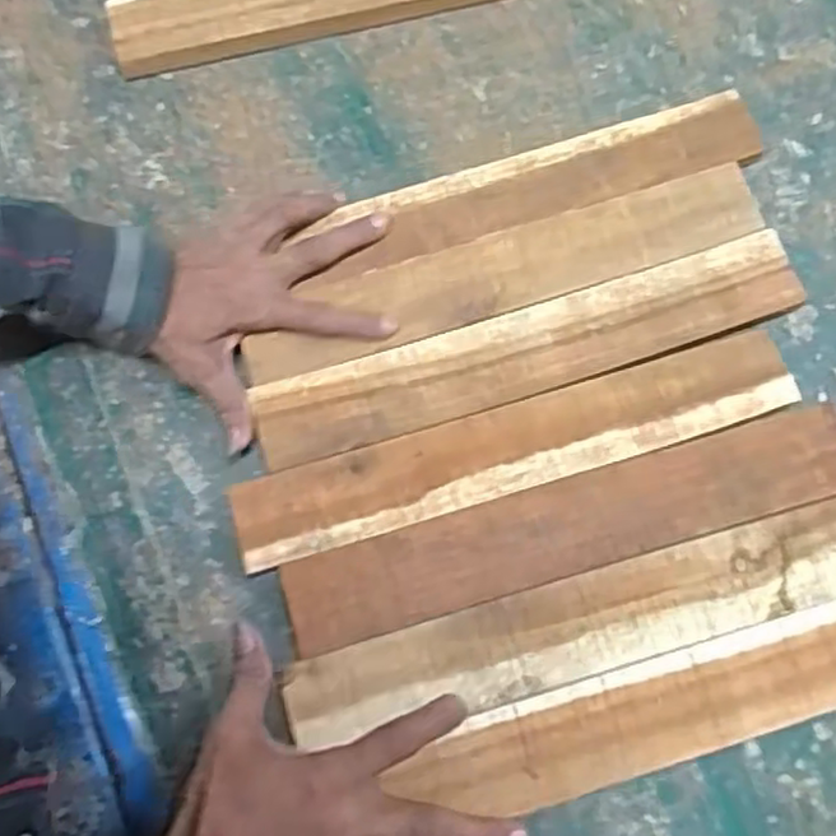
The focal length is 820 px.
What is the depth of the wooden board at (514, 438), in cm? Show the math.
Endpoints: (236, 531), (784, 365)
True size ≈ 36.3 cm
Apparent size = √((784 - 236)² + (531 - 365)²) = 573 px
Depth = focal length · true size / apparent size = 820 · 36.3 / 573 = 51.9 cm
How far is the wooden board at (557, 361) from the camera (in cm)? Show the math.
Endpoints: (260, 432), (790, 269)
True size ≈ 36.4 cm
Apparent size = √((790 - 260)² + (432 - 269)²) = 554 px
Depth = focal length · true size / apparent size = 820 · 36.4 / 554 = 53.9 cm
